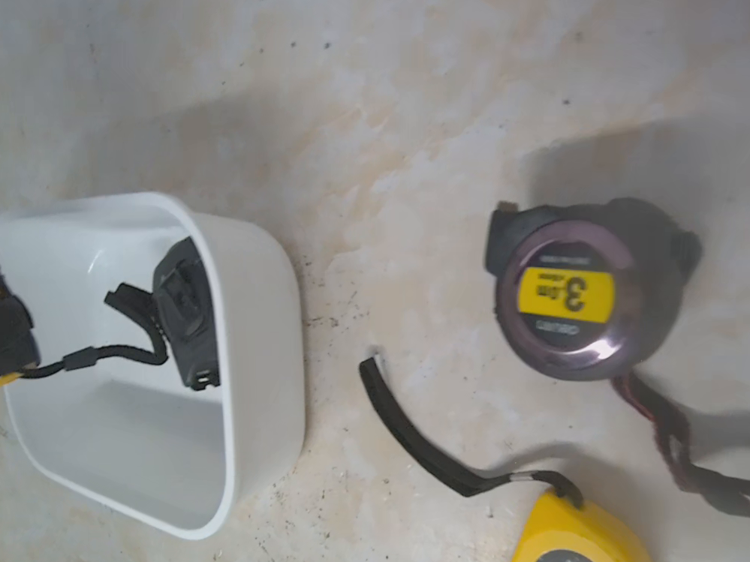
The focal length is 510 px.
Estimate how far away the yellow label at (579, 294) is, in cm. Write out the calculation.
Real size ~ 3.3 cm
Edge pixels: (519, 287), (613, 299)
Apparent size = sqrt((613 - 519)**2 + (299 - 287)**2) = 95 px
Depth = focal length * real size / apparent size = 510 * 3.3 / 95 = 17.7 cm
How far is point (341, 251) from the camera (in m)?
0.266
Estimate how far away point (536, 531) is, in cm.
20.6
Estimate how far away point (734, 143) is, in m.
0.171
